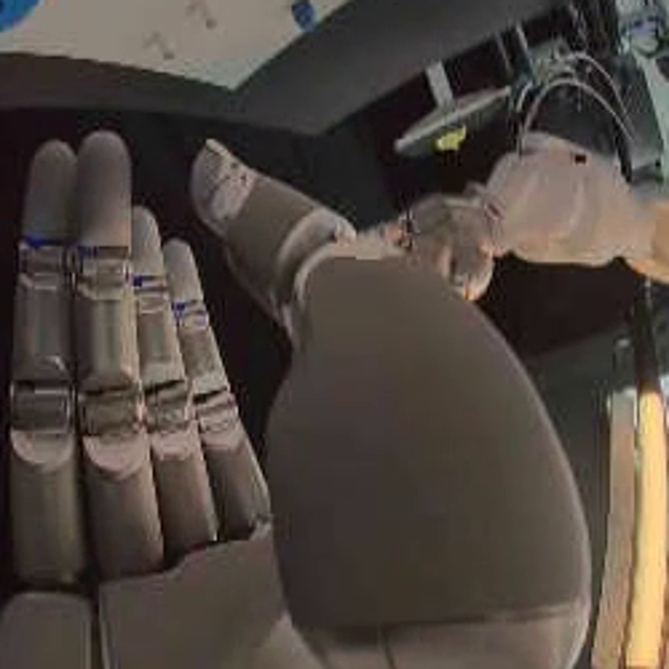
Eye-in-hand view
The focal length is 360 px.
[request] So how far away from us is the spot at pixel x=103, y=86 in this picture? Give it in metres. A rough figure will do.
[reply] Approximately 0.25 m.
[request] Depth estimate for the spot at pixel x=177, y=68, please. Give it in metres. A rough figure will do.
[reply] Maybe 0.29 m.
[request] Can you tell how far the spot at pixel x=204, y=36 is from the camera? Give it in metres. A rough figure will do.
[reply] It's roughly 0.27 m from the lens.
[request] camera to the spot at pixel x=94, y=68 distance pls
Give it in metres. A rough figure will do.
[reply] The depth is 0.22 m.
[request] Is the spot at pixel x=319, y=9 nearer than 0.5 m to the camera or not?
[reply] yes
